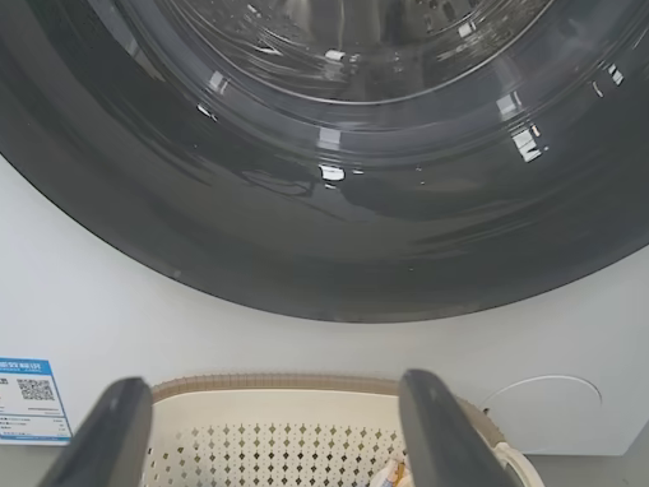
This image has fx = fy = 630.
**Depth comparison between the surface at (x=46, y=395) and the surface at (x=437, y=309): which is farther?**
surface at (x=46, y=395)

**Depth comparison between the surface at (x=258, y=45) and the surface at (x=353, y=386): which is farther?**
surface at (x=353, y=386)

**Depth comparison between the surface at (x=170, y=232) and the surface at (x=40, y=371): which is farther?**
surface at (x=40, y=371)

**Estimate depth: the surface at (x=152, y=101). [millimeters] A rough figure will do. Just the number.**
350

